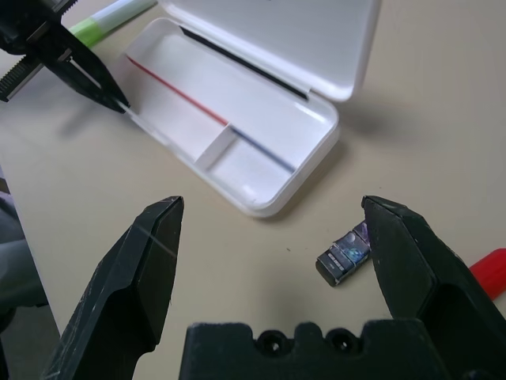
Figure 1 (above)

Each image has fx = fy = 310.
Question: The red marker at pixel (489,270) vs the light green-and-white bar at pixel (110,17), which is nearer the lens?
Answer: red marker

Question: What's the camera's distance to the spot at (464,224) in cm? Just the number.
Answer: 17.8

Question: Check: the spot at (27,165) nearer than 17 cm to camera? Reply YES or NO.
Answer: NO

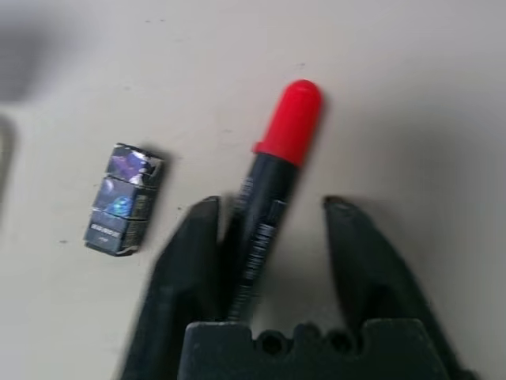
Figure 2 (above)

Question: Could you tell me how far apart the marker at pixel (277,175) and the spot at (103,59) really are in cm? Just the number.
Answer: 9.5

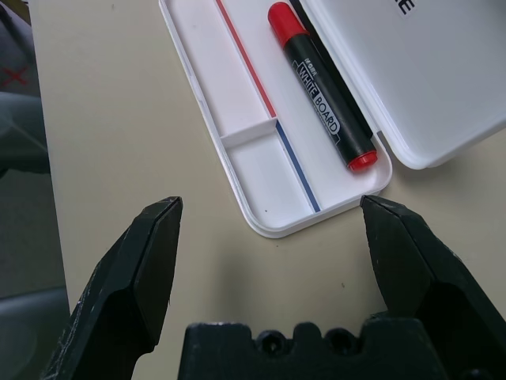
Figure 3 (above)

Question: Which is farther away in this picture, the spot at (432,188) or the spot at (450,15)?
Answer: spot at (432,188)

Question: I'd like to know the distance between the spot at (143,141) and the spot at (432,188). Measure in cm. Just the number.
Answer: 17.6

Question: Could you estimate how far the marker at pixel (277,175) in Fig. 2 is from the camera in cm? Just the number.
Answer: 12.1

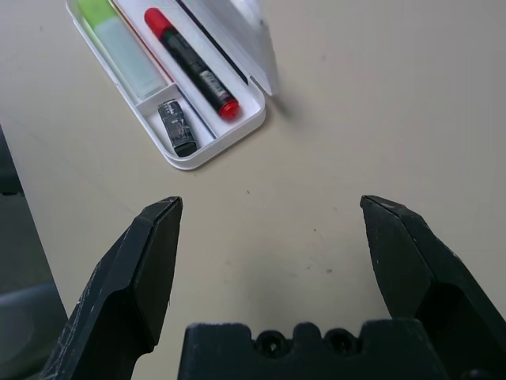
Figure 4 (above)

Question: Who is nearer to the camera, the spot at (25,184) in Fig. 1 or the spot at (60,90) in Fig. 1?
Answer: spot at (25,184) in Fig. 1

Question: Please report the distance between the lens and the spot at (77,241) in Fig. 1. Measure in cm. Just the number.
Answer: 22.9

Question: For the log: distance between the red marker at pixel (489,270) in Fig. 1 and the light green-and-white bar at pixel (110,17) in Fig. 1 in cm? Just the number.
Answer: 42.5

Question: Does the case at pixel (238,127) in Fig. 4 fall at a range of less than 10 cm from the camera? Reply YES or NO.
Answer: NO

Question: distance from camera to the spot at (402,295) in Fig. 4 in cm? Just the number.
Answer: 8.9

